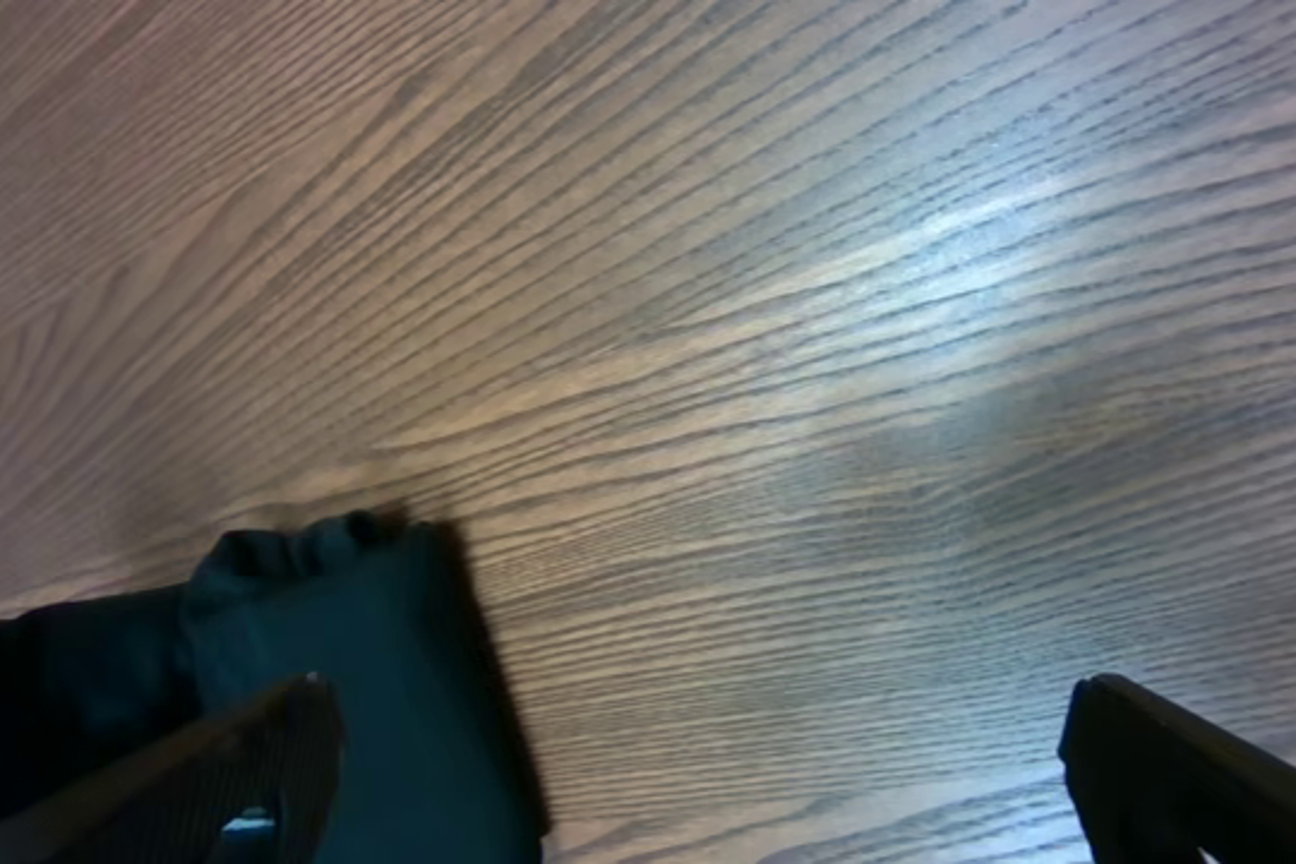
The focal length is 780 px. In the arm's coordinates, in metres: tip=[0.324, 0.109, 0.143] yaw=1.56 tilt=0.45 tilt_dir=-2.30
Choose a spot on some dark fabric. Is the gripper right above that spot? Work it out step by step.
Dark fabric: at (337, 601)
Where the gripper would land: (875, 480)
Offset right in the image ~ -0.176 m
Offset up in the image ~ -0.049 m
Image right, in the arm's axes = (cos(yaw), sin(yaw)) = (cos(1.56), sin(1.56)) = (0.011, 1.000)
Image up, in the arm's axes = (-sin(yaw), cos(yaw)) = (-1.000, 0.011)
Move = offset right * image right + offset up * image up = -0.176 * (0.011, 1.000) + (-0.049) * (-1.000, 0.011) = (0.047, -0.177) m
Goal = tip + move = (0.324, 0.109) + (0.047, -0.177) = (0.371, -0.068) m
Distance to move = sqrt(0.047**2 + (-0.177)**2) = 0.183 m
Lined up (within 0.02 m)? 0.183 >= 0.02, so no
